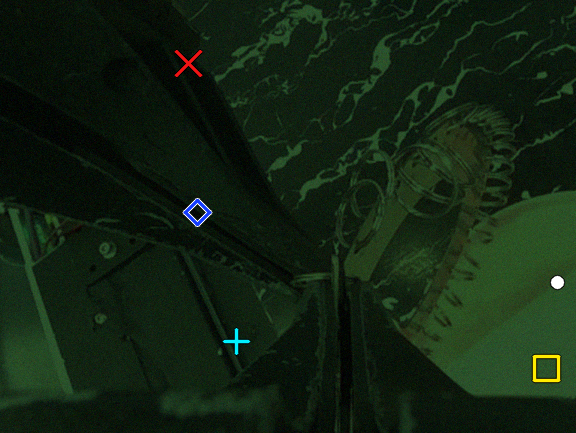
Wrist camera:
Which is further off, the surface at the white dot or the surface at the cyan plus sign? the surface at the cyan plus sign
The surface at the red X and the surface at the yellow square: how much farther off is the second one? about 0.158 m
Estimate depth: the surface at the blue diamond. about 0.146 m
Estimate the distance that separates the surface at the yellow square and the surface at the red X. about 0.278 m
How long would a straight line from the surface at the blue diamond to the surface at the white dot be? about 0.277 m
